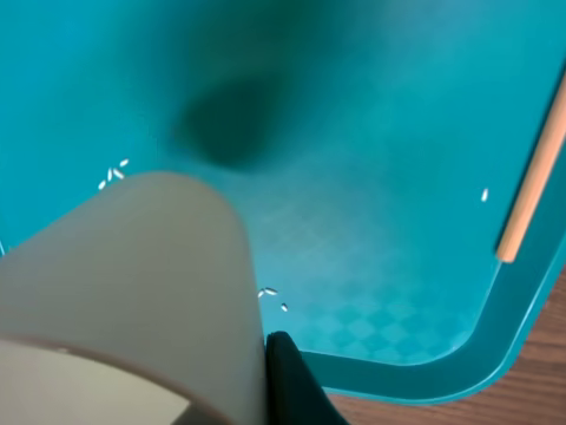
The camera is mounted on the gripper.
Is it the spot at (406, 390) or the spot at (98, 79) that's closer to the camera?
the spot at (98, 79)

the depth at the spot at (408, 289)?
7.7 inches

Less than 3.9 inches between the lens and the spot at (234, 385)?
yes

